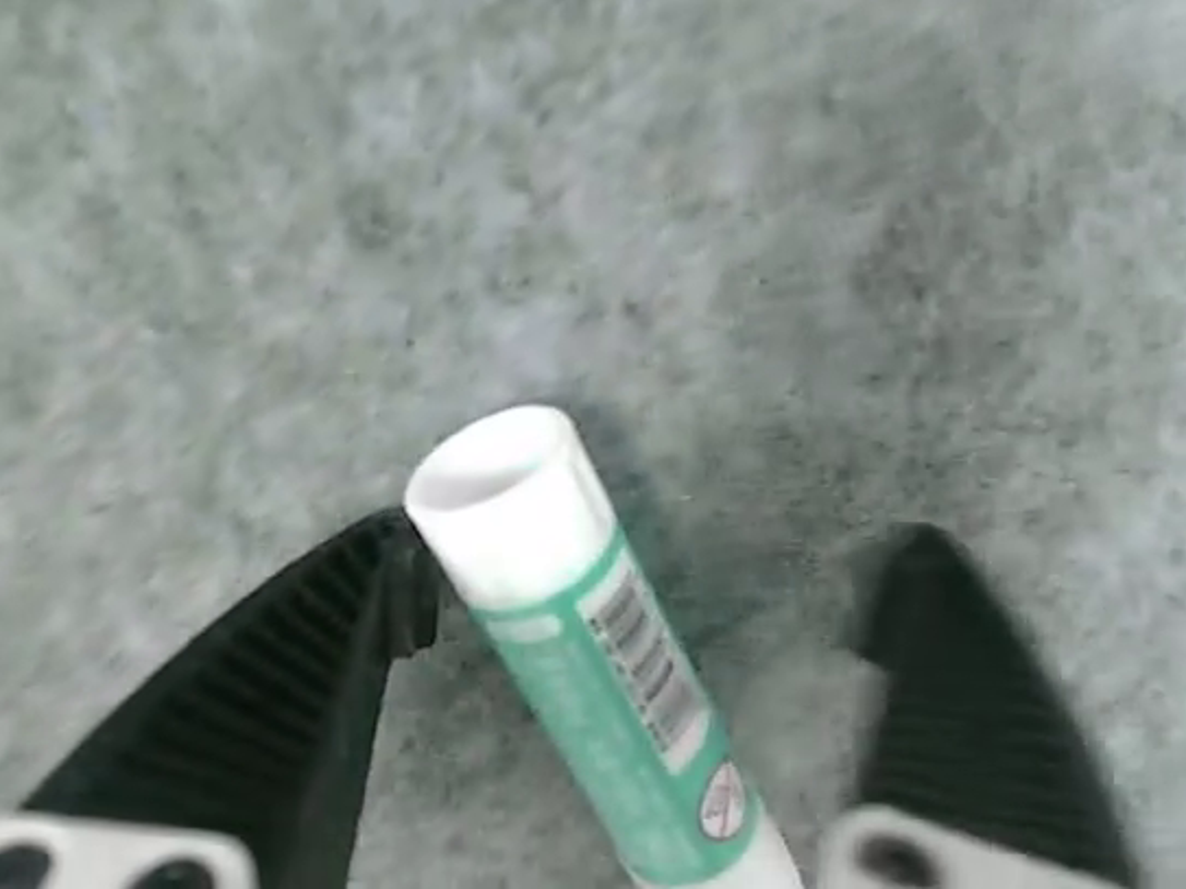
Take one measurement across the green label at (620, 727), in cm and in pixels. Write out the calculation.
Physical size ≈ 1.8 cm
Edge pixels: (566, 759), (698, 683)
Size in the image = √((698 - 566)² + (759 - 683)²) = 152 px
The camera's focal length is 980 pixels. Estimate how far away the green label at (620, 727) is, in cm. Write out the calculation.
Depth = focal length · physical size / size in the image = 980 · 1.8 / 152 = 11.6 cm
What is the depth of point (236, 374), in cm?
10.6
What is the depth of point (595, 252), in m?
0.108
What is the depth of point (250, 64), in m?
0.096
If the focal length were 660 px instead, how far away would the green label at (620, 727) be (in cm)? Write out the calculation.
Depth = focal length · physical size / size in the image = 660 · 1.8 / 152 = 7.8 cm
